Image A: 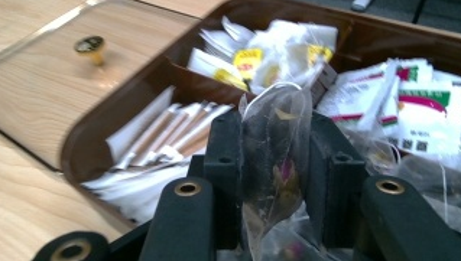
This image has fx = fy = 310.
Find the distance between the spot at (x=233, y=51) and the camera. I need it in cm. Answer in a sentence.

I'd say 29.1 cm.

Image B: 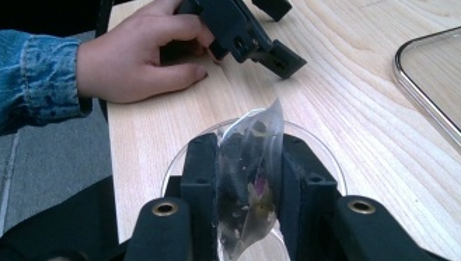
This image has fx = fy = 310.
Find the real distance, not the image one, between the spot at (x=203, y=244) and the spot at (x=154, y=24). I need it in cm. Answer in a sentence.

The distance is about 22.2 cm.

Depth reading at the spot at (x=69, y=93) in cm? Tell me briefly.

Estimated at 25.6 cm.

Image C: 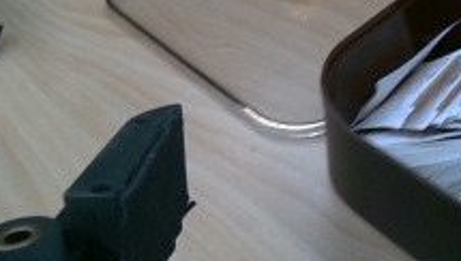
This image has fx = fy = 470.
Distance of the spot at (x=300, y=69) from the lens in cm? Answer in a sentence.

I'd say 29.8 cm.

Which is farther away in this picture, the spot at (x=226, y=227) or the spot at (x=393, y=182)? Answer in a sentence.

I think the spot at (x=226, y=227).

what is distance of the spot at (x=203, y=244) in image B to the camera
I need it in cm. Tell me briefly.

Looks like 7.7 cm.

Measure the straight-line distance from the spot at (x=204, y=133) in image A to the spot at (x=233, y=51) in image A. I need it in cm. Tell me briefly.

roughly 9.7 cm

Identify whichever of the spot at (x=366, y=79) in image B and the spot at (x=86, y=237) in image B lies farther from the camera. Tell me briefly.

Looks like the spot at (x=86, y=237) in image B.

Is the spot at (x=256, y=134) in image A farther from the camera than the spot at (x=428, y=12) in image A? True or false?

False

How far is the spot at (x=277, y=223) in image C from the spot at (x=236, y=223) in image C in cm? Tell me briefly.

Estimated: 2.1 cm.

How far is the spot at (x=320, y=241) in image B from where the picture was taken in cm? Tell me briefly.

Roughly 7.9 cm.

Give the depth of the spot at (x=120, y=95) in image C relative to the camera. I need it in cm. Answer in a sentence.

The spot at (x=120, y=95) in image C sits about 31.5 cm away.

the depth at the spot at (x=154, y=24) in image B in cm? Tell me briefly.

Somewhere near 25.6 cm.

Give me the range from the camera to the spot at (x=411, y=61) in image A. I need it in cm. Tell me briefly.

About 25.7 cm.

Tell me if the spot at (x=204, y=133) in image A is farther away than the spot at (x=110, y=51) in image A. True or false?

False

